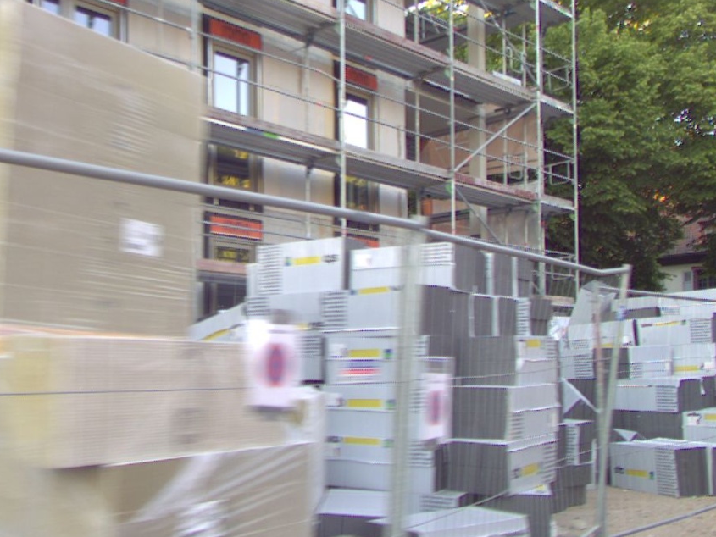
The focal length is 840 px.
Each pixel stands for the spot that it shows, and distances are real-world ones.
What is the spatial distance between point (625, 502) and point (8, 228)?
7.61 meters

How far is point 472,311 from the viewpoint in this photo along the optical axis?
7956 millimetres

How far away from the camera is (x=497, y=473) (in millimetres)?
6811

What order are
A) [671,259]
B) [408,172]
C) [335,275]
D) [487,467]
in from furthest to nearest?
[671,259], [408,172], [335,275], [487,467]

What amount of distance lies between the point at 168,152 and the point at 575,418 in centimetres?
619

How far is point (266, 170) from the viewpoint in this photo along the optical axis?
13707 millimetres

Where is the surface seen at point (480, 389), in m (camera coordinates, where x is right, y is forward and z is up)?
(0.95, 7.09, -0.95)

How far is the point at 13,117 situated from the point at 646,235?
44648 mm

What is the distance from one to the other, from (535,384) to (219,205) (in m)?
6.75

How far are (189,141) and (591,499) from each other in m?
6.49

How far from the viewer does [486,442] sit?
22.7 feet

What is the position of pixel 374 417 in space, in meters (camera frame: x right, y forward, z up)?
(0.13, 7.04, -1.18)

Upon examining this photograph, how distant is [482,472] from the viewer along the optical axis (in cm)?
677

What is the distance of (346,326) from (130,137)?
3.87 metres

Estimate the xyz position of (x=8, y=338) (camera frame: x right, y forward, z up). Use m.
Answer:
(-1.39, 3.17, -0.26)

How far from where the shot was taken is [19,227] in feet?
10.7

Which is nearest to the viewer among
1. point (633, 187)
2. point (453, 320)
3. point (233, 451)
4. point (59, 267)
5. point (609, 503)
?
point (59, 267)

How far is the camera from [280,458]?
558 cm

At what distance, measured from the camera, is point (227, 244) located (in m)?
13.1

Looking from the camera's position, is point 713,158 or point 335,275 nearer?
point 335,275

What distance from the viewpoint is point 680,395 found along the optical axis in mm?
11557

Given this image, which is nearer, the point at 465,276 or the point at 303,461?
the point at 303,461

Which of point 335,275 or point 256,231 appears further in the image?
point 256,231
